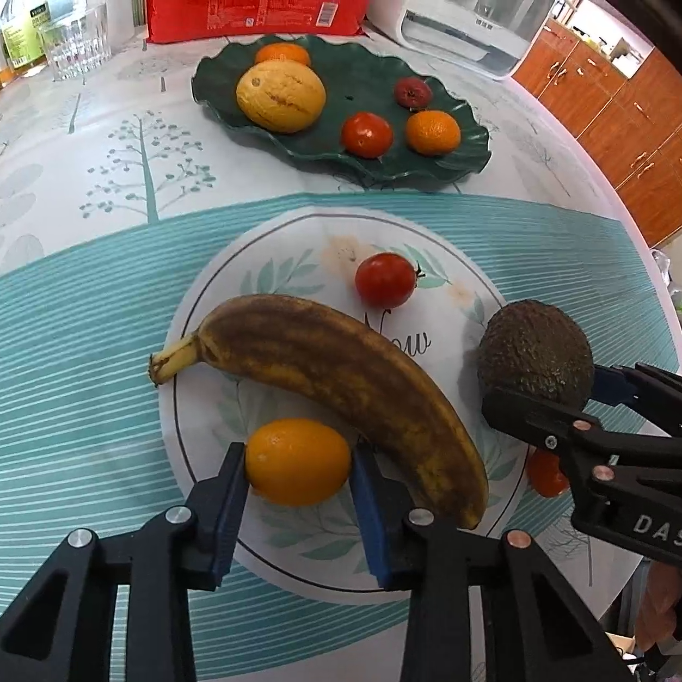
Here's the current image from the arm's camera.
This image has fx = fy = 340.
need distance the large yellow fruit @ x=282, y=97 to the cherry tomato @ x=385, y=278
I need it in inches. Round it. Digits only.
5
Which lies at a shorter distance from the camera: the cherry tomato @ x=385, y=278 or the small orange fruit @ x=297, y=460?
small orange fruit
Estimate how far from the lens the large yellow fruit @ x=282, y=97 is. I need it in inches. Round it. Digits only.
6
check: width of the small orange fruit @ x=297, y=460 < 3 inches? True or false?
True.
